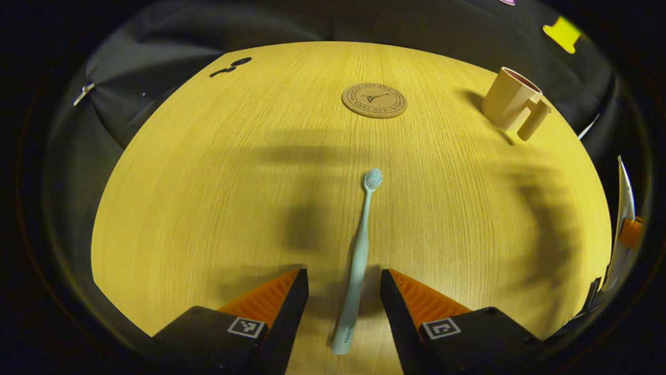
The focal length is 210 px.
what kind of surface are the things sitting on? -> they're on a light wooden tabletop with a yellowish look.
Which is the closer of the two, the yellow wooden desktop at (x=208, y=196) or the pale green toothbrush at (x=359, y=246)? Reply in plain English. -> It looks like the pale green toothbrush is nearer.
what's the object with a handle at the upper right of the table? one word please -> mug
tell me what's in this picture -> a gripper with black and orange fingers is over a wooden table holding a pale green toothbrush, a round coaster and a mug.
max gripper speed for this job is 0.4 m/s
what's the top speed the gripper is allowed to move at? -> the gripper can go up to 0.4 m/s.
